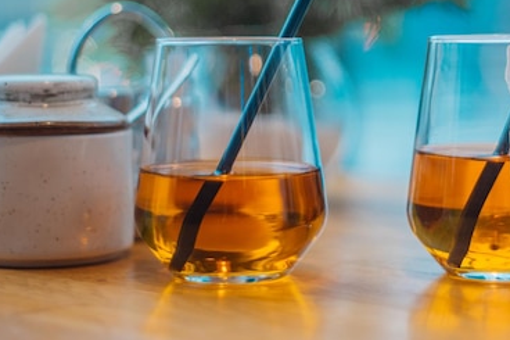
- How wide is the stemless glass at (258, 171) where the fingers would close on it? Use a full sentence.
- The stemless glass at (258, 171) is approximately 8.0cm in width.
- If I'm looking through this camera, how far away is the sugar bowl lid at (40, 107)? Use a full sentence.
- In this image, the depth of the sugar bowl lid at (40, 107) is roughly 81.8cm.
